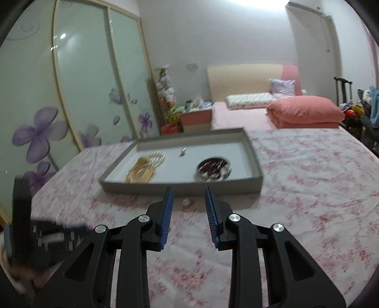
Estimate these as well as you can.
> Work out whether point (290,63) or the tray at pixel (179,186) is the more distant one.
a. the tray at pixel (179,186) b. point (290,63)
b
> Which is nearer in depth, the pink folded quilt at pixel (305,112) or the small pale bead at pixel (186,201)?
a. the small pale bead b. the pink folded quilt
a
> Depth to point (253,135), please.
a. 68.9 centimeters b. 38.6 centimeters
b
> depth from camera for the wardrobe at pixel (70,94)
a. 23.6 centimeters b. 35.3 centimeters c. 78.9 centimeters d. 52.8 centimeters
c
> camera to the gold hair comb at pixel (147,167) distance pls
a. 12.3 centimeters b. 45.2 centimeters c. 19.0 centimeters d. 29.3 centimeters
d
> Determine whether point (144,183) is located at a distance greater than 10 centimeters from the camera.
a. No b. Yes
b
